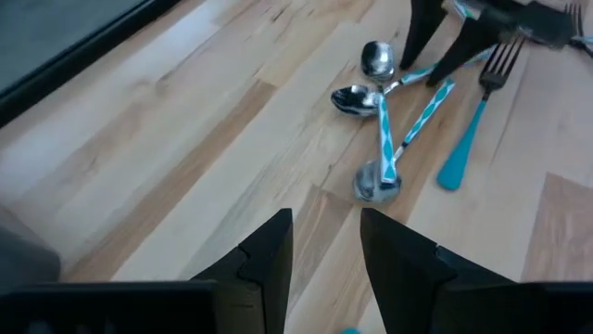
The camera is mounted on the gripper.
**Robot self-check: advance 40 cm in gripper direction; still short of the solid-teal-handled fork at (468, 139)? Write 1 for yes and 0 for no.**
0

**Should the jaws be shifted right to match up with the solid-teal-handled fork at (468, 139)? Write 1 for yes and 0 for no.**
1

